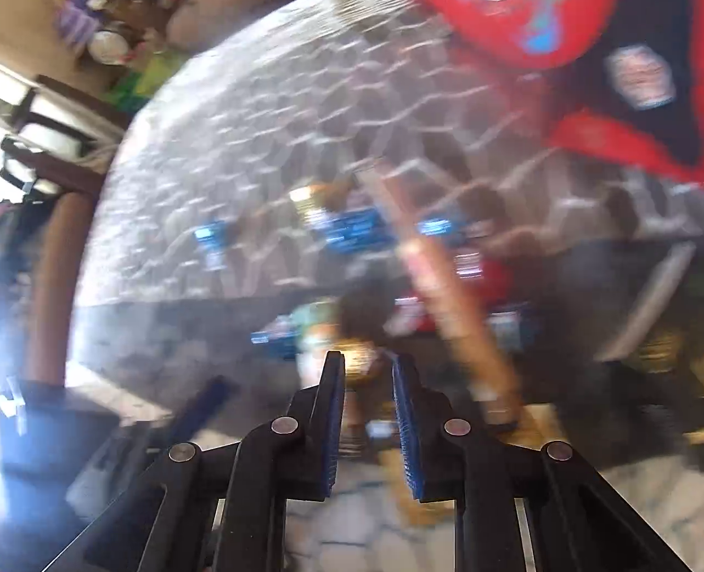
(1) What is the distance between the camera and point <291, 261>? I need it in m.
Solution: 0.205
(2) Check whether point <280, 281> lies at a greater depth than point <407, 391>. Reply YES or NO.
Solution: YES
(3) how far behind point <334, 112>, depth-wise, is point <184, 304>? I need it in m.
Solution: 0.039
